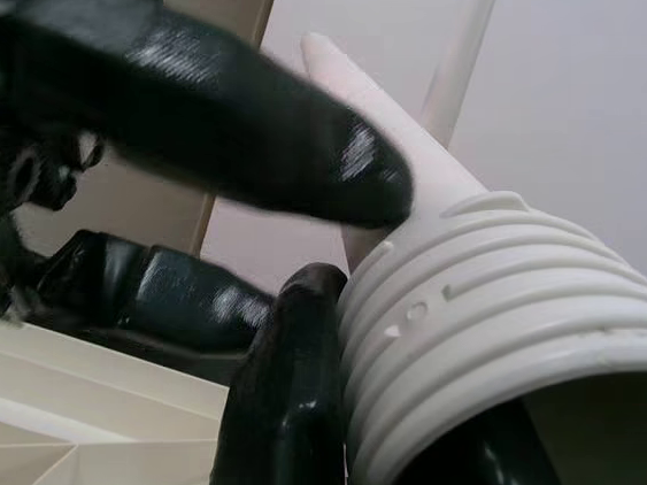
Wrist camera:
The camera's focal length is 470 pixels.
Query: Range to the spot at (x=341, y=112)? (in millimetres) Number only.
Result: 66
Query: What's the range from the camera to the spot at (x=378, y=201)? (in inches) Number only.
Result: 2.8
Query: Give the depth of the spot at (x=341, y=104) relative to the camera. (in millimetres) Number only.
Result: 67
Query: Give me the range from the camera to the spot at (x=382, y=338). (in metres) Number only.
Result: 0.062
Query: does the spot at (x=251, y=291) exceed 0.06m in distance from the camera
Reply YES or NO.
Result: YES
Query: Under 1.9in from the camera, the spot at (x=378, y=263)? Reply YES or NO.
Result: NO
